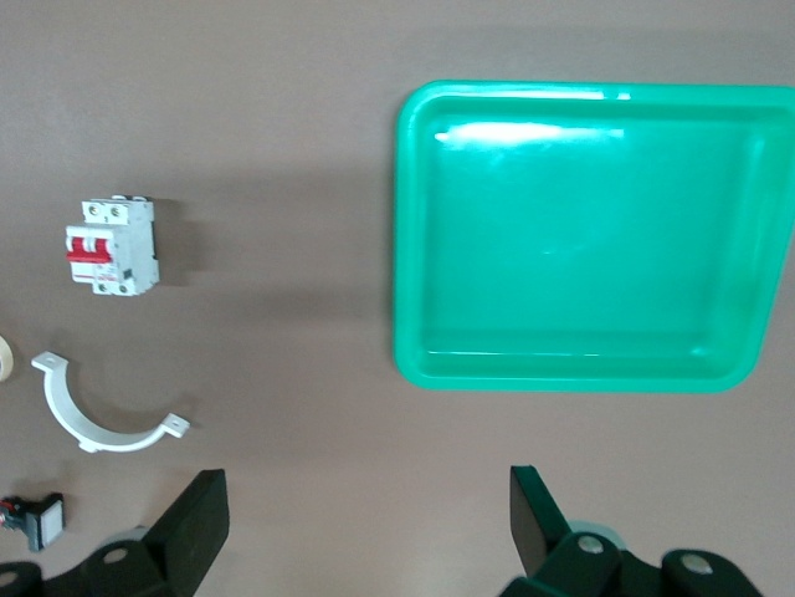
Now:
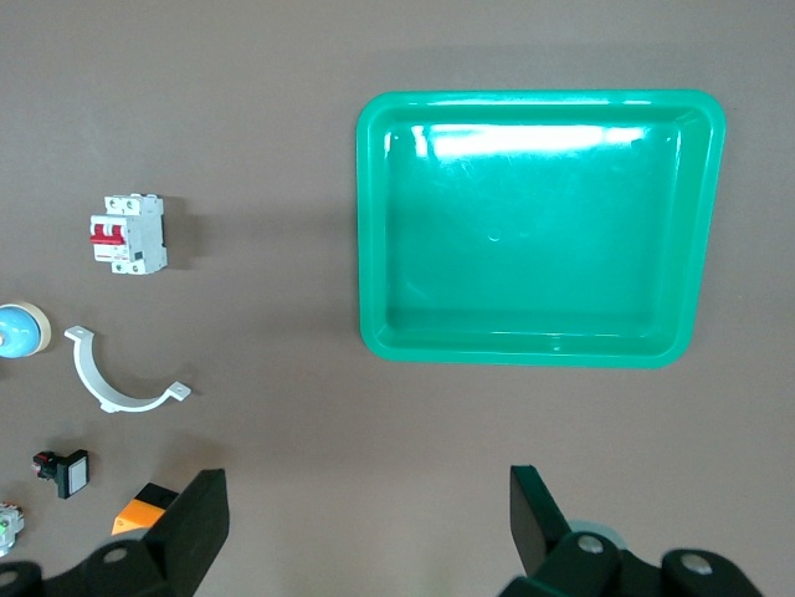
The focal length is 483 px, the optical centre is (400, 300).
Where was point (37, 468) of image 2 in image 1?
[1, 517]
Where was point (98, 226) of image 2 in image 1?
[77, 240]
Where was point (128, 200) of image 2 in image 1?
[113, 206]
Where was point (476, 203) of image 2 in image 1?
[528, 211]
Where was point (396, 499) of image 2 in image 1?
[424, 532]
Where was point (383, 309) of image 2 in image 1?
[418, 330]
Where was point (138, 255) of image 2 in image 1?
[127, 274]
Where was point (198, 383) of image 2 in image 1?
[197, 415]
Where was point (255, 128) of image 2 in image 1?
[269, 119]
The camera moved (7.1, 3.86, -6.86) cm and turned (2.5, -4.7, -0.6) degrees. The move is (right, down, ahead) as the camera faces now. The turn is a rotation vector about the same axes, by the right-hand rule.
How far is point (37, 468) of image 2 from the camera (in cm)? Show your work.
Same point in image 1: (1, 517)
Lens distortion: small
Corrected for the turn = (1, 517) rotated by (-2.5, 4.7, 0.6) degrees = (54, 525)
Parallax in y = 525 - 468 = 57 px
Pixels from centre = 525 - 300 = 225 px
Depth = (focal length · move down - pixels from centre · move ahead) / parallax = (483 · 3.86 - 225 · (-6.86)) / 57 = (1864.38 - (-1543.5)) / 57 = 3407.88 / 57 = 59.8 cm
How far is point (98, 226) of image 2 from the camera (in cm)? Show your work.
Same point in image 1: (77, 240)
Lens distortion: small
Corrected for the turn = (77, 240) rotated by (-2.5, 4.7, 0.6) degrees = (133, 261)
Parallax in x = 133 - 98 = 35 px
Pixels from centre = 133 - 400 = -267 px
Depth = (focal length · move right - pixels from centre · move ahead) / parallax = (483 · 7.1 - (-267) · (-6.86)) / 35 = (3429.3 - 1831.62) / 35 = 1597.68 / 35 = 45.6 cm
